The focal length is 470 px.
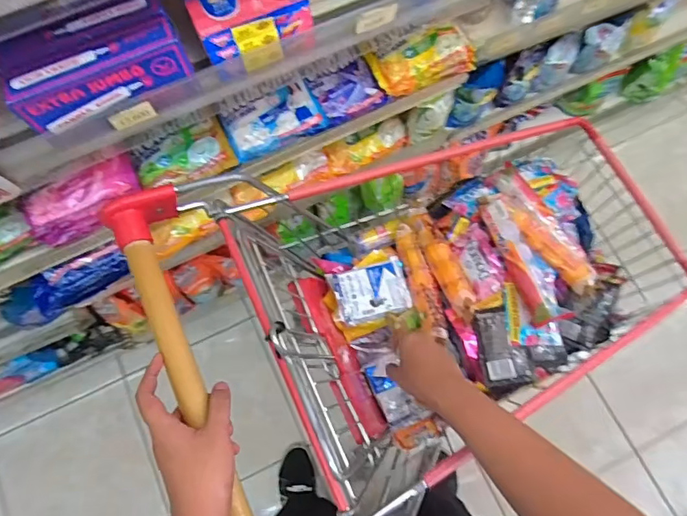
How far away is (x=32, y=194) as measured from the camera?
72.9 cm

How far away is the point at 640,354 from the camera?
4.505 feet

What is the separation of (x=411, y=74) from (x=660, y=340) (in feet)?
3.74

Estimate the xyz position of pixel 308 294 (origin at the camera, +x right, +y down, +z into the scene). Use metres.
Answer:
(-0.052, 0.055, 0.712)

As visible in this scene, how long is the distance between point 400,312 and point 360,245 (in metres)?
0.15

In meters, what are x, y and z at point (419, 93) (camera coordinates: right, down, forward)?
(0.135, -0.295, 0.846)

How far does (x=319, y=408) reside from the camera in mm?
520

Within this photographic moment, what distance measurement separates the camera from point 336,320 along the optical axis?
75.1 cm

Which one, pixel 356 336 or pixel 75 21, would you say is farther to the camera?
pixel 356 336

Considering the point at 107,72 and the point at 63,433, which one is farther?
the point at 63,433

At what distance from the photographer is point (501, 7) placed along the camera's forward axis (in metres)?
0.85

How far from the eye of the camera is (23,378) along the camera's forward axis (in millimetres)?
1226

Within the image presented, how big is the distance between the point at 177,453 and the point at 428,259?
471 millimetres

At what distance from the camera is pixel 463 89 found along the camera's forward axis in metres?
0.95

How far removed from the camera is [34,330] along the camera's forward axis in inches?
40.97

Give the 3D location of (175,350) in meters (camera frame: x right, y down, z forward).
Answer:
(-0.163, 0.090, 0.460)

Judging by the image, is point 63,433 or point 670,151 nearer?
point 63,433

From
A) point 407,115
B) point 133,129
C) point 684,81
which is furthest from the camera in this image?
point 684,81

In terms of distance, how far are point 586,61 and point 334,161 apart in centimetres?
61.2

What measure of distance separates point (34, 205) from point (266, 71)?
413 mm

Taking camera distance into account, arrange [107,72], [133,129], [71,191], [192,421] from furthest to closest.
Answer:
1. [71,191]
2. [133,129]
3. [107,72]
4. [192,421]

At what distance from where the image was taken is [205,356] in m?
1.53

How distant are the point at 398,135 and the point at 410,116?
0.05 meters
